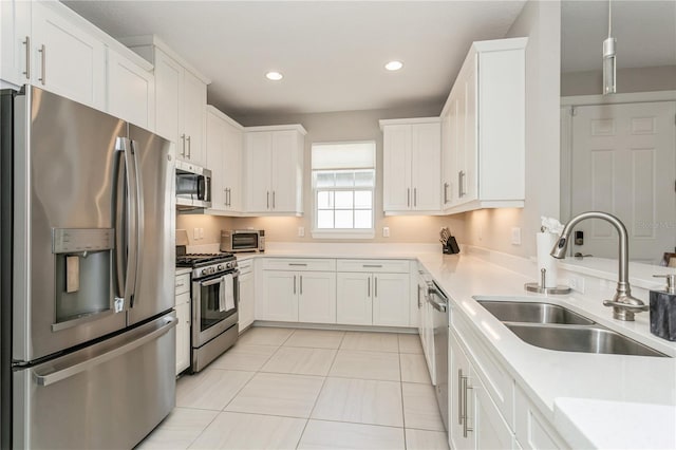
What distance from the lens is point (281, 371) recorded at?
2.76 m

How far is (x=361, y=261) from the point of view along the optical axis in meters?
3.75

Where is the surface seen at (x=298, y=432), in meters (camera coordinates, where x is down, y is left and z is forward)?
(1.24, 0.24, 1.94)

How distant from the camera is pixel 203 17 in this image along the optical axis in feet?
7.72

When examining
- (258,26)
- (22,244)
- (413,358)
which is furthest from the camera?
(413,358)

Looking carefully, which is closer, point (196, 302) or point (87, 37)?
point (87, 37)

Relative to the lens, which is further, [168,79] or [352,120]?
[352,120]

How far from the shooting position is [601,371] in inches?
30.6

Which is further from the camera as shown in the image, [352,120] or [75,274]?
[352,120]

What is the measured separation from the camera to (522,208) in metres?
2.31

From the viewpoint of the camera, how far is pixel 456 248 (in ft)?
12.8

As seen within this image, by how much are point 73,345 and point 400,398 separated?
6.47ft

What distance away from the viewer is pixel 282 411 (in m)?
2.16

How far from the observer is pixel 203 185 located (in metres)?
3.02

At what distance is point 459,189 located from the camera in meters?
2.76

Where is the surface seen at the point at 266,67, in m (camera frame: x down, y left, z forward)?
(-1.52, 0.68, 3.12)

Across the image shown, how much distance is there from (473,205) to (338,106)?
2.42 metres

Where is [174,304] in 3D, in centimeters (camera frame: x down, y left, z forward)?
(56, 114, 227)

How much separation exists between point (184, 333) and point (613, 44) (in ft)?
9.99

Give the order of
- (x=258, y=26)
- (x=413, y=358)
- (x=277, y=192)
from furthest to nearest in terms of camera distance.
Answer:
1. (x=277, y=192)
2. (x=413, y=358)
3. (x=258, y=26)

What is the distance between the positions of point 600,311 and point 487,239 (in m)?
1.81

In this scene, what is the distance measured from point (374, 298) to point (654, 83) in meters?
3.46

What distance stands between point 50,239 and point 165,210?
2.38ft
